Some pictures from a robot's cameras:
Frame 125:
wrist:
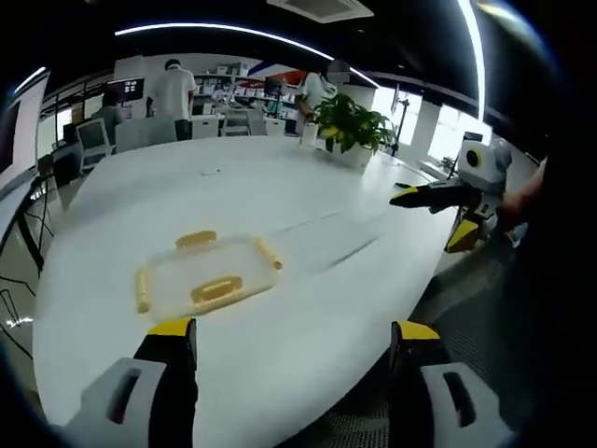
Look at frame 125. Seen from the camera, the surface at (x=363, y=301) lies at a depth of 25 cm.
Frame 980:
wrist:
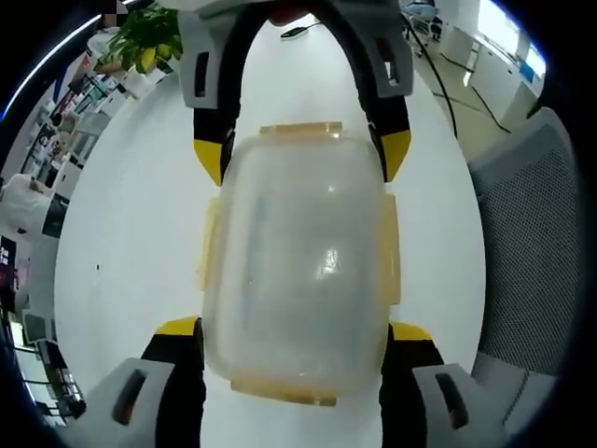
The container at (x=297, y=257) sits 14 cm from the camera.
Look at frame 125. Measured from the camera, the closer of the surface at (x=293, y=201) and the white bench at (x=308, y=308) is the white bench at (x=308, y=308).
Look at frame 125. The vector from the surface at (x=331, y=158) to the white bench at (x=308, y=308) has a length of 86 cm.
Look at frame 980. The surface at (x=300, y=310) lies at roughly 13 cm from the camera.
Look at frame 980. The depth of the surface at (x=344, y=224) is 15 cm.
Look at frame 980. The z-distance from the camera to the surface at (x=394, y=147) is 10 cm.
